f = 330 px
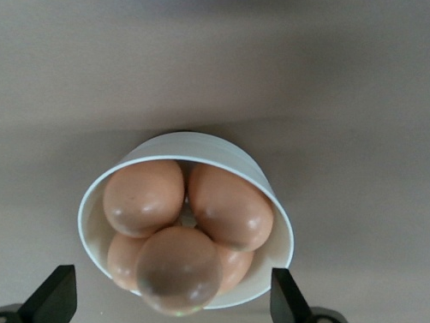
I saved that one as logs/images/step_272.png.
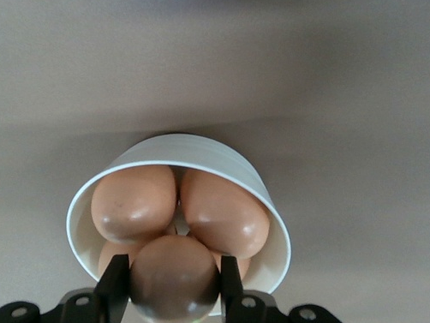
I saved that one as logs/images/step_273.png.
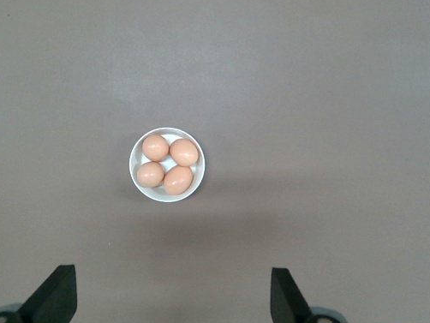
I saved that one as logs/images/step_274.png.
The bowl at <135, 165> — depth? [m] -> Roughly 0.53m
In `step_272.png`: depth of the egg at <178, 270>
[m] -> Roughly 0.15m
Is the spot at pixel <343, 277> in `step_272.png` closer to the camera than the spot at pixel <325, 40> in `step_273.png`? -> No
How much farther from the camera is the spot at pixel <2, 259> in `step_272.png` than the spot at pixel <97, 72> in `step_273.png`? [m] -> 0.11m
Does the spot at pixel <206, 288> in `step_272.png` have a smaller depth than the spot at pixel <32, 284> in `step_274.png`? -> Yes
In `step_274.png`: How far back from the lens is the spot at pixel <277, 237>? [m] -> Roughly 0.60m
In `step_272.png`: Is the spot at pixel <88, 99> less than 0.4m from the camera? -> Yes
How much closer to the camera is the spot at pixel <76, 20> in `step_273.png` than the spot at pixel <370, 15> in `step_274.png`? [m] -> 0.40m
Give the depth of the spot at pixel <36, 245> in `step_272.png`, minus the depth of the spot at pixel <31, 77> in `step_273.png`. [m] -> 0.09m
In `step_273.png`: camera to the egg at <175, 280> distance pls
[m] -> Roughly 0.14m
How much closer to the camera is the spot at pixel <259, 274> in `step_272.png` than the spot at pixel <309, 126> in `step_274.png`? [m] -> 0.37m
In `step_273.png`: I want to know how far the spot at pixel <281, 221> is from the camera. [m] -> Roughly 0.16m
